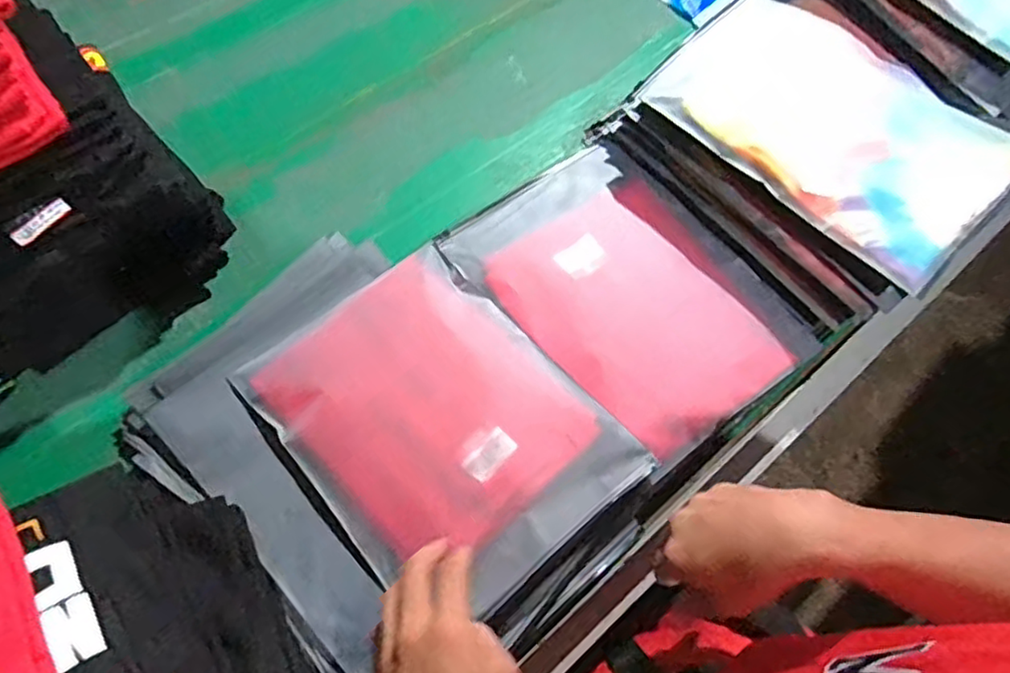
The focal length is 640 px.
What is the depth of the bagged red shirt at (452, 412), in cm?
60.7
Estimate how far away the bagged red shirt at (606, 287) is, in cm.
67.3
